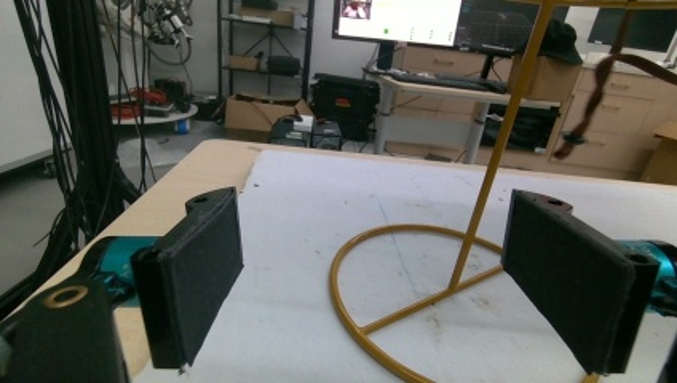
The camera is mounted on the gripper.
From where the picture was taken, point (492, 94) is about 1.55 m away.
By my estimate, point (32, 139) is 1.77 m from the camera.
The depth of point (37, 232) is 1.42 m.
The camera sees point (350, 270) at a depth of 0.24 m.
